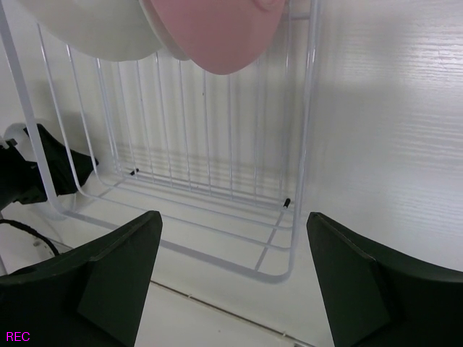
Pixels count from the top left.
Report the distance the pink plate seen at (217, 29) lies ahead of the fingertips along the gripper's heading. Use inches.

approx. 3.1 in

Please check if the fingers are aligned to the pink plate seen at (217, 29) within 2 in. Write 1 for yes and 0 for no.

0

